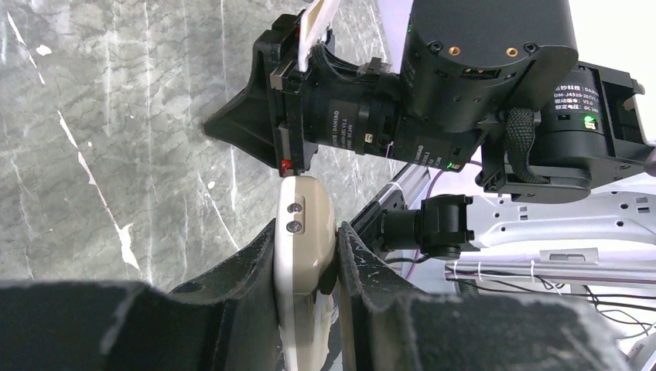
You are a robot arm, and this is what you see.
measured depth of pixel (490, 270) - 75.3 cm
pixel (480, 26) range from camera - 13.2 cm
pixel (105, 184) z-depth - 22.5 cm
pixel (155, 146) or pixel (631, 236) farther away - pixel (631, 236)
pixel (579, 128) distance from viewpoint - 18.5 cm
